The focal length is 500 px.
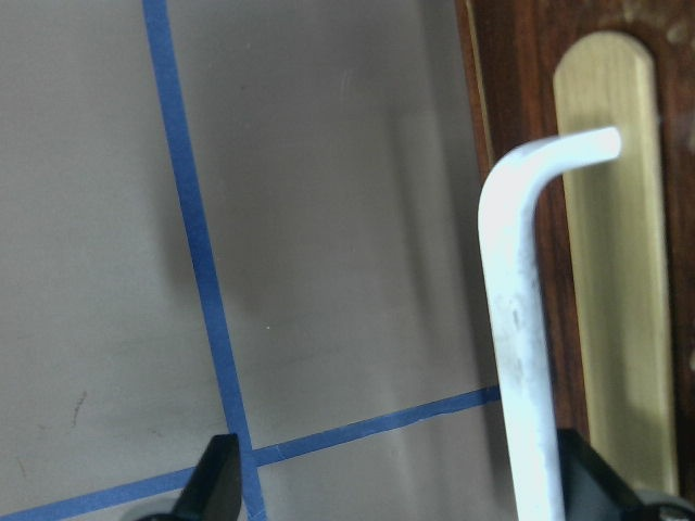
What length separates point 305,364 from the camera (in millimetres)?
268

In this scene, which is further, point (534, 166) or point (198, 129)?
point (198, 129)

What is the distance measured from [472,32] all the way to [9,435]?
295mm

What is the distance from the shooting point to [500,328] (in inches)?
5.37

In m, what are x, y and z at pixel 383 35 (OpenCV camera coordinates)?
(0.017, -0.114, 0.253)

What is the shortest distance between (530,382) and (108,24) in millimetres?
223

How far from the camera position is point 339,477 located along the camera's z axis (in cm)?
28.4

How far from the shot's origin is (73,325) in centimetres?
23.4

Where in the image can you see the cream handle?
(513, 282)

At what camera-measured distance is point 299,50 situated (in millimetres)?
243

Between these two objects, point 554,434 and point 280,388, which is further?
point 280,388

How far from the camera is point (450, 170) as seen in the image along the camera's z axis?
0.897 ft

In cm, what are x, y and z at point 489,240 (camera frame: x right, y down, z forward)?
(3.7, -0.6, 13.6)

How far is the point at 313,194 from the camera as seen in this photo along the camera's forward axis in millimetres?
255

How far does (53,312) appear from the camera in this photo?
0.231m

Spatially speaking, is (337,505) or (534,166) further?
(337,505)

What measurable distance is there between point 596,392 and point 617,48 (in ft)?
0.375

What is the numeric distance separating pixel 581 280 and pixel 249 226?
0.152 metres
